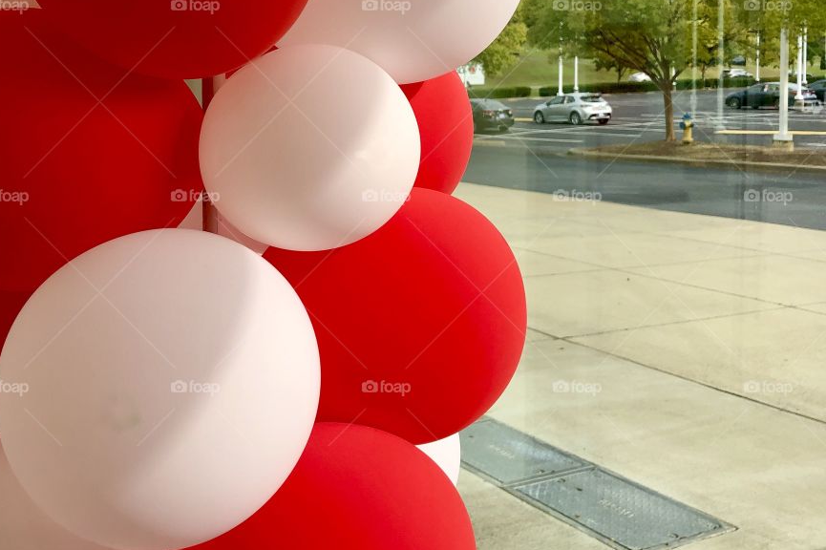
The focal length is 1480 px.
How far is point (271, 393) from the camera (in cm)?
123.3
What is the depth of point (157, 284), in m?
1.23
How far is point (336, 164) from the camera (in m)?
1.27
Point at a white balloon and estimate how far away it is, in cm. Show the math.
Pixel: (158, 389)
Edge pixels: (32, 498), (285, 281)
Span in pixels = sqrt((285 - 32)^2 + (498 - 281)^2) = 333 px
True span ≈ 27.5 cm
Depth = focal length * true span / span in pixels = 1480 * 27.5 / 333 = 122.2 cm
